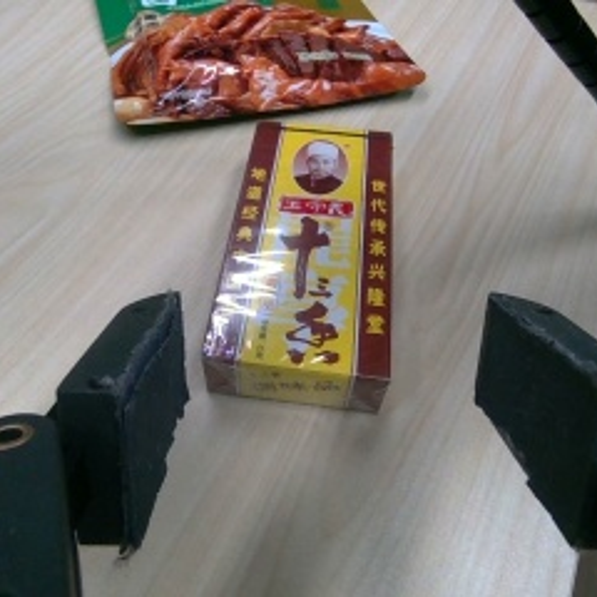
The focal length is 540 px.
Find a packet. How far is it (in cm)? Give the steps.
Position in the image: (215, 58)
Endpoints: (110, 62), (411, 62)
Size in the image = 411 - 110 = 301 px
Actual size ≈ 16.3 cm
Distance = focal length * actual size / size in the image = 540 * 16.3 / 301 = 29.2 cm
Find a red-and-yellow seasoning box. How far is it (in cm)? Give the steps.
Position in the image: (299, 337)
Endpoints: (227, 255), (390, 273)
Size in the image = sqrt((390 - 227)^2 + (273 - 255)^2) = 164 px
Actual size ≈ 5.6 cm
Distance = focal length * actual size / size in the image = 540 * 5.6 / 164 = 18.4 cm
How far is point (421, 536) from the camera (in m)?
0.159
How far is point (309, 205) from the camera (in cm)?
20.3
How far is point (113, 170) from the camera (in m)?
0.247
